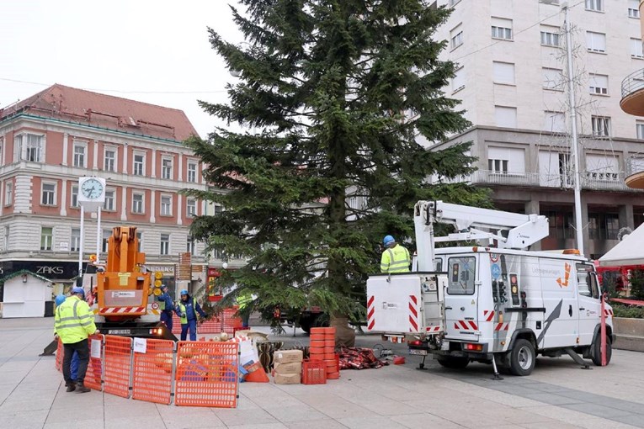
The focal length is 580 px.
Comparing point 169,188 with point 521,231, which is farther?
point 169,188

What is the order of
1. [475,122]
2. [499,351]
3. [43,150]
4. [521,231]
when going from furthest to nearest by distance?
[43,150]
[475,122]
[521,231]
[499,351]

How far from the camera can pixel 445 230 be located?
1480 centimetres

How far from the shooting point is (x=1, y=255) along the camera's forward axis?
141 feet

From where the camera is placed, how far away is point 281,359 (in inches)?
413

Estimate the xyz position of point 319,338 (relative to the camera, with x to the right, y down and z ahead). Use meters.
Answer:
(-0.05, 2.29, 10.69)

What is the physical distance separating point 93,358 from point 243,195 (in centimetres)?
567

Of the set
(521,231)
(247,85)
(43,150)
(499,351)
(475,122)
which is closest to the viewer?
(499,351)

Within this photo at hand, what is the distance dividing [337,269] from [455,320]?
3891 millimetres

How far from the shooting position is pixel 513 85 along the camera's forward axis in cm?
3816

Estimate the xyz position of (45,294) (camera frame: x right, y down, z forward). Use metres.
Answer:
(-19.44, 5.66, 40.75)

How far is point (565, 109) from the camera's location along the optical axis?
37000 millimetres

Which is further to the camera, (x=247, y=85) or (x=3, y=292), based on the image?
(x=3, y=292)

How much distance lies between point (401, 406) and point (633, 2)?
43.4m

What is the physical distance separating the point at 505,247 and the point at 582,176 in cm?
2952

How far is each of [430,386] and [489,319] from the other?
5.44 feet

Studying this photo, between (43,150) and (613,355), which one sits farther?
(43,150)

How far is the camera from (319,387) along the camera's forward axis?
33.4ft

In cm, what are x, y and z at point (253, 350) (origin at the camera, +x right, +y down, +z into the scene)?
(-129, 256, 1091)

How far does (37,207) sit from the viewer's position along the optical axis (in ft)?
143

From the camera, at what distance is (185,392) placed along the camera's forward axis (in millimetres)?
8742

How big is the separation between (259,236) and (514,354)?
22.1 feet

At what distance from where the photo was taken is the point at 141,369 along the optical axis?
9.22 m
